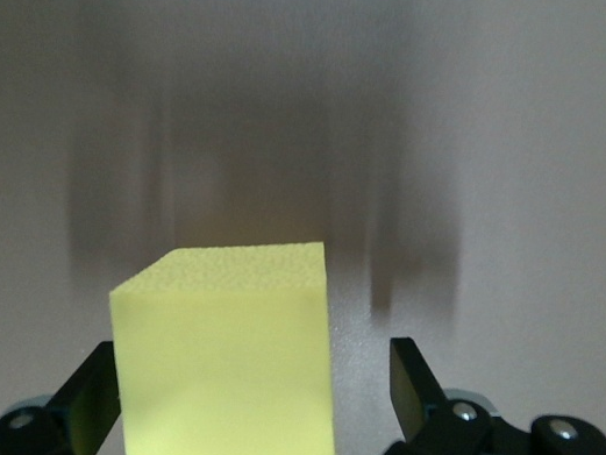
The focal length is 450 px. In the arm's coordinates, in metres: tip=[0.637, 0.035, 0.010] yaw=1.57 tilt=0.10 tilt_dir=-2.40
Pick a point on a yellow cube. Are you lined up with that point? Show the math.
Yellow cube: at (223, 353)
Spot straight below the gripper: (259, 348)
Error right in the picture ≈ -0.003 m
Error up in the picture ≈ 0.018 m
Picture right, in the arm's axes = (cos(yaw), sin(yaw)) = (cos(1.57), sin(1.57)) = (0.001, 1.000)
Picture up, in the arm's axes = (-sin(yaw), cos(yaw)) = (-1.000, 0.001)
Move = error right × picture right + error up × picture up = -0.003 × (0.001, 1.000) + 0.018 × (-1.000, 0.001) = (-0.018, -0.003) m
New position = tip + move = (0.637, 0.035) + (-0.018, -0.003) = (0.619, 0.032) m
Distance to move = √((-0.018)² + (-0.003)²) = 0.018 m
Lined up (within 0.02 m)? 0.018 < 0.02, so yes
